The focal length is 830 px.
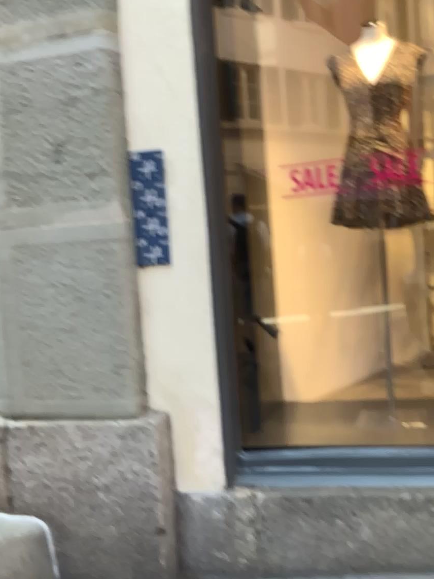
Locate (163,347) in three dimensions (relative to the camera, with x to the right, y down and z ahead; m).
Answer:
(-0.22, 0.24, 3.35)

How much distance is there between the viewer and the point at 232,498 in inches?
130

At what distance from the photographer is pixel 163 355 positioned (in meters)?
3.35

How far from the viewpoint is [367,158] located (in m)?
3.52

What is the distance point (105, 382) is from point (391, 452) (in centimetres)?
116

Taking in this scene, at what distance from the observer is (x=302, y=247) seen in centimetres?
448

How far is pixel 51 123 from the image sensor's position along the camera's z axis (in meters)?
3.27

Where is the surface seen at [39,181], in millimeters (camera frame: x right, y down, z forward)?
(-701, -425, 3303)

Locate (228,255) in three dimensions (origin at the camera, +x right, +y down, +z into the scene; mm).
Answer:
(48, -138, 3345)

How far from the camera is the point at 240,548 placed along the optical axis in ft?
10.8

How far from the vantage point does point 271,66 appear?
4269 mm

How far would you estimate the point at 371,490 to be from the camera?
3.15 meters

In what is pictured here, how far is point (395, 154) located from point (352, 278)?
1.42 meters

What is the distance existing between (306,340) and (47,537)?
1863mm

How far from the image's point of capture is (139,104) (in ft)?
10.7
